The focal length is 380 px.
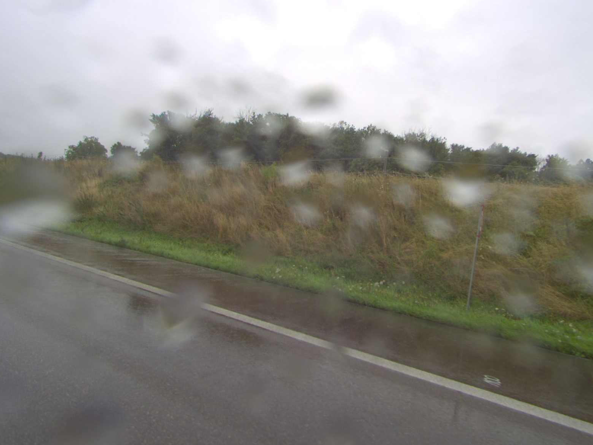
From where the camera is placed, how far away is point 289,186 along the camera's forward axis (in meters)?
18.5

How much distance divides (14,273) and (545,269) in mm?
12744

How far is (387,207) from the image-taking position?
52.9 feet

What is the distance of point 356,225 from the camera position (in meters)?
14.6

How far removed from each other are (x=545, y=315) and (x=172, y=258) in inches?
442

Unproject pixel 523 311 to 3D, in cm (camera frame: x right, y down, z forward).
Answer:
(602, 226, 951)

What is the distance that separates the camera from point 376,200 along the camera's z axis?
613 inches

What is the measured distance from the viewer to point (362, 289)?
30.8 feet

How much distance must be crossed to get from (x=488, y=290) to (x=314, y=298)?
514 centimetres

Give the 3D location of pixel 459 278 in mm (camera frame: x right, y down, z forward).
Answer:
(4870, 1605, 10861)

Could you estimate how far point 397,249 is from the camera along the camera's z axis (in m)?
12.5

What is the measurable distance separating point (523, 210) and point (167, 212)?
16394mm

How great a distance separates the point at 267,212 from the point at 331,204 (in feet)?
10.00

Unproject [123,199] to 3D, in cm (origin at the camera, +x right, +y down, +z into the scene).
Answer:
(-1051, -133, 2383)

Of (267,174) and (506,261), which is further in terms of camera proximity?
(267,174)

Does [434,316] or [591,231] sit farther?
[591,231]

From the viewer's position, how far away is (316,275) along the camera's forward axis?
12.4 m

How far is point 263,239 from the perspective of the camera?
626 inches

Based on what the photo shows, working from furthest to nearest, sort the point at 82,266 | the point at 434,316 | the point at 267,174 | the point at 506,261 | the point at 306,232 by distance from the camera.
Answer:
the point at 267,174 > the point at 306,232 > the point at 506,261 > the point at 82,266 > the point at 434,316

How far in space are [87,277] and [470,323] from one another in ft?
25.8

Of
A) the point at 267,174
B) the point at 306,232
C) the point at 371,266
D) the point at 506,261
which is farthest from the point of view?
the point at 267,174

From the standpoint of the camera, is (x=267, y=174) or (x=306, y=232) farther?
(x=267, y=174)

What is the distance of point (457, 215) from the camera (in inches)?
547
